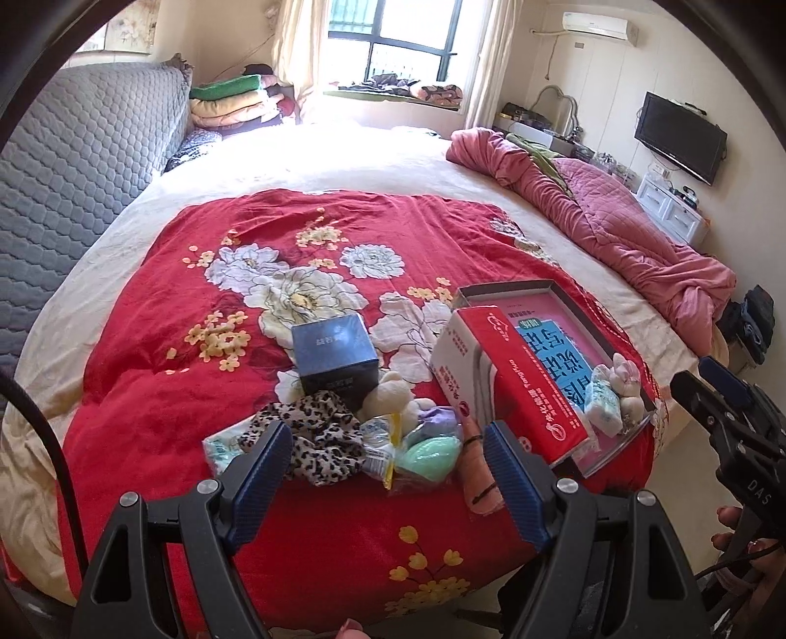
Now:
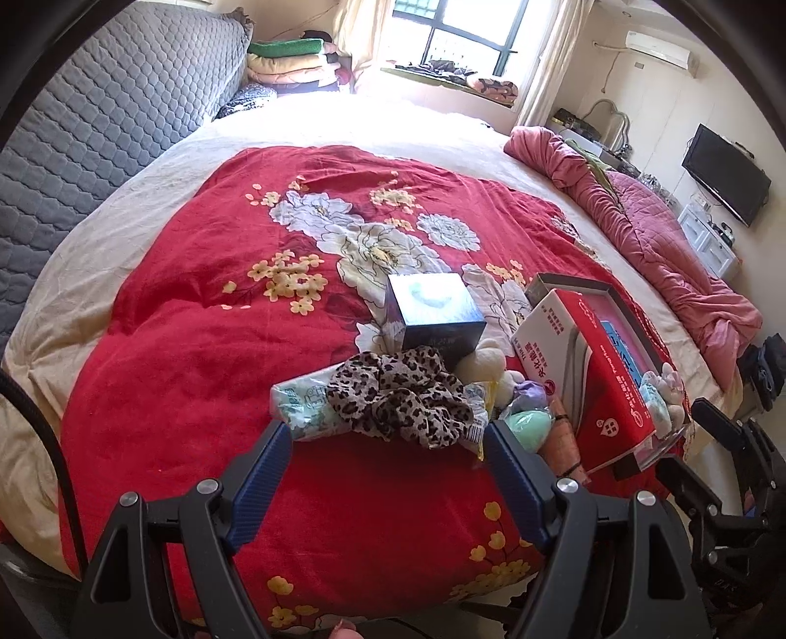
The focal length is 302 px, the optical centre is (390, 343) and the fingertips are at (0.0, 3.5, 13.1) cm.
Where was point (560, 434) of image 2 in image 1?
[475, 456]
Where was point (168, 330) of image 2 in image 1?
[126, 398]
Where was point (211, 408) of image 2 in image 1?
[163, 461]
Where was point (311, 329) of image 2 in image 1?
[237, 384]
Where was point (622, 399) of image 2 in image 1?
[534, 414]
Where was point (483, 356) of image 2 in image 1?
[384, 390]
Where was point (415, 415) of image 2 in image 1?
[303, 457]
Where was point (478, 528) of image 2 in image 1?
[395, 551]
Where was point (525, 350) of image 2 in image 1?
[440, 373]
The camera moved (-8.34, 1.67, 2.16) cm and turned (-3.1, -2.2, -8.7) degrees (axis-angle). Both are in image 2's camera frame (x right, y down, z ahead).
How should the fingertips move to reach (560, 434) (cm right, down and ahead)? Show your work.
In image 1: (475, 456)
Lens distortion: too large to triangulate
Depth ≈ 23.5 cm
Right of the camera ≈ 15.6 cm
Down from the camera ≈ 8.2 cm
From the fingertips = (right, down, depth) - fingertips = (15.6, 8.2, 23.5) - (0.0, 3.5, 13.1) = (15.6, 4.7, 10.4) cm
Would the fingertips close on that exact spot? no
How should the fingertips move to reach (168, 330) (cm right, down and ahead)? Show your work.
In image 1: (126, 398)
Lens distortion: too large to triangulate
Depth ≈ 23.4 cm
Right of the camera ≈ -21.3 cm
Down from the camera ≈ -1.3 cm
From the fingertips = (right, down, depth) - fingertips = (-21.3, -1.3, 23.4) - (0.0, 3.5, 13.1) = (-21.3, -4.8, 10.3) cm
Would the fingertips close on that exact spot? no
